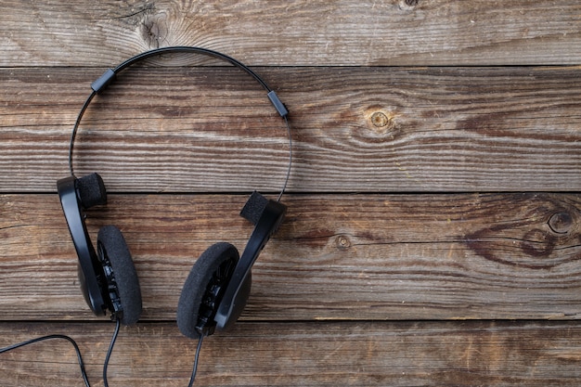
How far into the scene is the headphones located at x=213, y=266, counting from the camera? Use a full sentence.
Relative to the camera, the headphones located at x=213, y=266 sit at a depth of 0.425 m.
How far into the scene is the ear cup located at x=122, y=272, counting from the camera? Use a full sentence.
Relative to the camera, the ear cup located at x=122, y=272 sits at a depth of 0.426 m.
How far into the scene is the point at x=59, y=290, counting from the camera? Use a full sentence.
Relative to the camera, the point at x=59, y=290 sits at a depth of 0.475 m.
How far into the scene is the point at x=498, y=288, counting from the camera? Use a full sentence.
Relative to the camera, the point at x=498, y=288 sits at a depth of 0.478 m.
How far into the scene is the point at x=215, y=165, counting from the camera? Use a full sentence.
Relative to the camera, the point at x=215, y=165 sits at a depth of 0.471 m.
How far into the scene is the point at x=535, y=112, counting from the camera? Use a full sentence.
Relative to the camera, the point at x=535, y=112 sits at a depth of 0.472 m.
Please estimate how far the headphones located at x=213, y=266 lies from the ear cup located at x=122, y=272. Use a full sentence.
The vector from the headphones located at x=213, y=266 to the ear cup located at x=122, y=272 has a length of 0.050 m.
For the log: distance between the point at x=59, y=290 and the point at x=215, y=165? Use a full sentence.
In the real scene, the point at x=59, y=290 and the point at x=215, y=165 are separated by 0.122 m, point to point.
